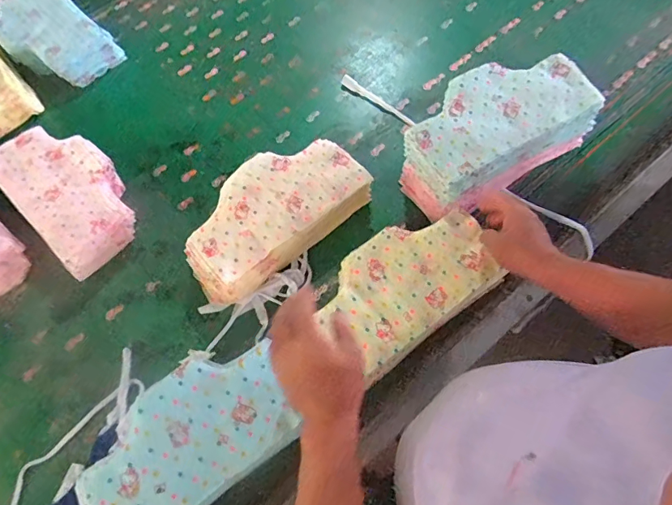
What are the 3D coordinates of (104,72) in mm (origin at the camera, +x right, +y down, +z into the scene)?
(-535, -414, 1039)

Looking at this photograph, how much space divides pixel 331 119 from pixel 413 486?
2.278 ft

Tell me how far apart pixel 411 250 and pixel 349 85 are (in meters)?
0.443

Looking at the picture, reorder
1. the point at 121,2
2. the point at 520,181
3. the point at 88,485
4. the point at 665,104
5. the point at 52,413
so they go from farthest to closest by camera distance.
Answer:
the point at 121,2 → the point at 665,104 → the point at 520,181 → the point at 52,413 → the point at 88,485

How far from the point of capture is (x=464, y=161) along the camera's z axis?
70.4 cm

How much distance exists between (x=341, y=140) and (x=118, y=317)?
520mm

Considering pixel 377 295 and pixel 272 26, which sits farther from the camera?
pixel 272 26

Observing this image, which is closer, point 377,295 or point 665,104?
point 377,295

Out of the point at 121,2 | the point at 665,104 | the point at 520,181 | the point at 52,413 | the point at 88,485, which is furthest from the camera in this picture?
the point at 121,2

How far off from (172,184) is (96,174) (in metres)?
0.131

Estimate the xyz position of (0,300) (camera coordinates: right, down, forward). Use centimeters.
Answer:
(-58.8, 8.5, 79.0)

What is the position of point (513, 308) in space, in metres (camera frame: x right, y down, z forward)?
(0.295, 0.093, 0.746)

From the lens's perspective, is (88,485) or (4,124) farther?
(4,124)

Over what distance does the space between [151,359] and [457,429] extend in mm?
497

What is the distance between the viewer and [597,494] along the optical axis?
10.83 inches

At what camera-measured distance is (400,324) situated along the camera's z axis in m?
0.652

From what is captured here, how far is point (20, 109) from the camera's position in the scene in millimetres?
949

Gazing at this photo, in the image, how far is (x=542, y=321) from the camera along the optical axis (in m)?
0.626

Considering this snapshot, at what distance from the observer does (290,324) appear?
0.533m

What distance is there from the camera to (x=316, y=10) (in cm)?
104.4

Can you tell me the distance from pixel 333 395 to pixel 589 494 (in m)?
0.268

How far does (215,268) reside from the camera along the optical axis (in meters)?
0.709

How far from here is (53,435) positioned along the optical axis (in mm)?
686
